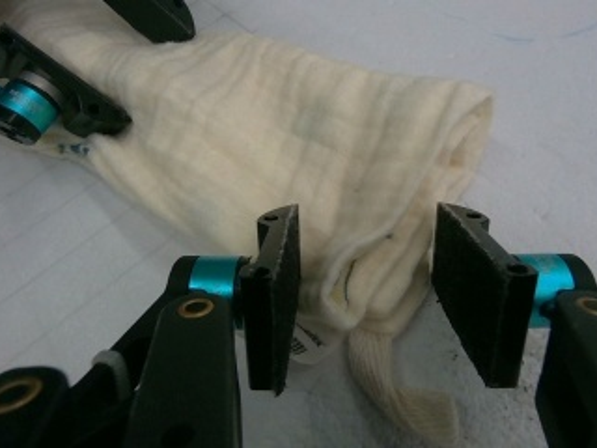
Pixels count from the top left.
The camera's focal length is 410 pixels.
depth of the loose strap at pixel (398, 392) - 9.7 centimeters
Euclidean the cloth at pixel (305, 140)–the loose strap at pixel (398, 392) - 6.8 centimeters
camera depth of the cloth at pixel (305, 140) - 10.8 centimeters
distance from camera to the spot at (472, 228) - 7.7 centimeters
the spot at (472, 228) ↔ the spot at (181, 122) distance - 8.2 centimeters
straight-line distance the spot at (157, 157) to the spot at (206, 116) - 1.7 centimeters
